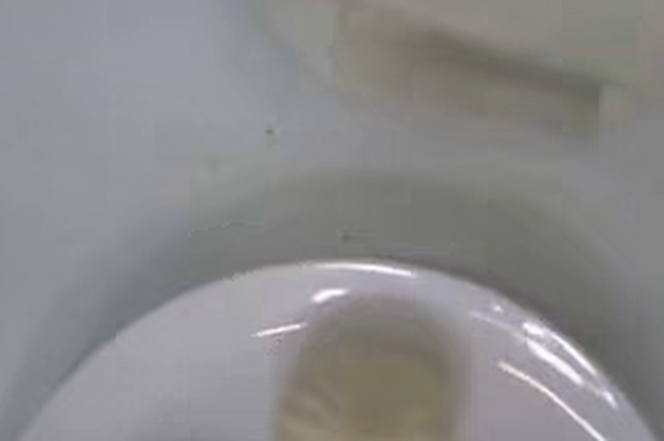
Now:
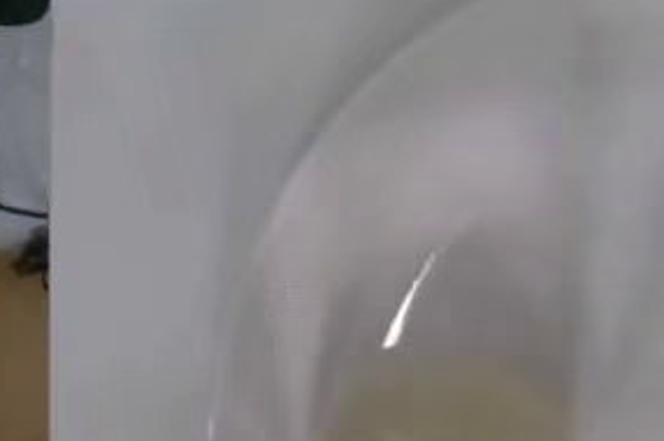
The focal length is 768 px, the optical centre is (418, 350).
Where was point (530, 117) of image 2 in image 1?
[228, 378]
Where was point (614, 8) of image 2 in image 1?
[289, 314]
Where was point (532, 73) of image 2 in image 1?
[230, 349]
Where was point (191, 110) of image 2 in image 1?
out of view
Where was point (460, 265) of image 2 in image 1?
out of view
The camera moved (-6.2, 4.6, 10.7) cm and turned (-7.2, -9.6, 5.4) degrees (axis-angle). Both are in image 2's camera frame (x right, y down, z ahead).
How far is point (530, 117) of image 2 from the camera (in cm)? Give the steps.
In image 1: (228, 378)
Lens distortion: small
With the camera's turn undone = (228, 378) rotated by (7.2, 9.6, -5.4) degrees = (359, 293)
Disparity in y = 293 − 117 = 176 px
Pixels from centre = 293 − 350 = -57 px
Depth = (focal length × move down − pixels from centre × move ahead) / disparity = (768 × 4.6 − (-57) × 10.7) / 176 = (3532.8 − (-609.9)) / 176 = 4142.7 / 176 = 23.5 cm
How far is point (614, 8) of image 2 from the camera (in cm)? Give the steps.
In image 1: (289, 314)
Lens distortion: small
With the camera's turn undone = (289, 314) rotated by (7.2, 9.6, -5.4) degrees = (411, 224)
Disparity in y = 224 − 8 = 216 px
Pixels from centre = 224 − 350 = -126 px
Depth = (focal length × move down − pixels from centre × move ahead) / disparity = (768 × 4.6 − (-126) × 10.7) / 216 = (3532.8 − (-1348.2)) / 216 = 4881 / 216 = 22.6 cm
